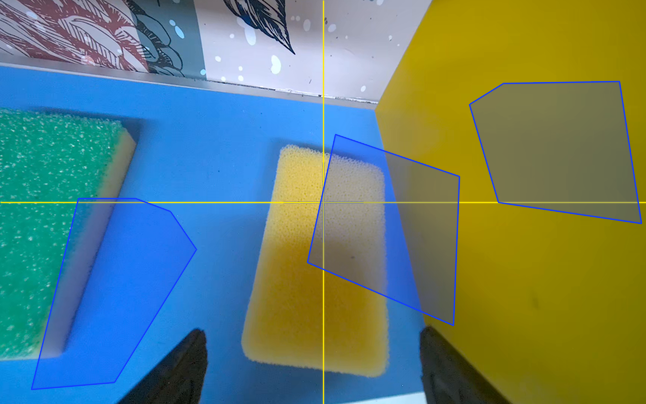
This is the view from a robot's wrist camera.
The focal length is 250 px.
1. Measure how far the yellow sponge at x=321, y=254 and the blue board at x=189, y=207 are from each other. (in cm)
Around 8.7 centimeters, point to point.
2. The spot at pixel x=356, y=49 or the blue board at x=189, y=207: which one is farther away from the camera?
The spot at pixel x=356, y=49 is the more distant one.
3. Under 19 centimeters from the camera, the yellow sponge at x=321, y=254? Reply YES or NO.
YES.
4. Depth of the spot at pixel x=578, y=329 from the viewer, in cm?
8.7 centimeters or so.
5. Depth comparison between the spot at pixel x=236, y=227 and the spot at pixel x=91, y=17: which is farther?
The spot at pixel x=91, y=17 is deeper.
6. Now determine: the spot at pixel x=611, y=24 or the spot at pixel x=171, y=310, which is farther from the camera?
The farther one is the spot at pixel x=171, y=310.
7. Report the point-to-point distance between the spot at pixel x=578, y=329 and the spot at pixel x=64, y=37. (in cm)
They're about 58.1 centimeters apart.
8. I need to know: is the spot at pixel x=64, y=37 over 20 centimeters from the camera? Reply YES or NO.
YES.
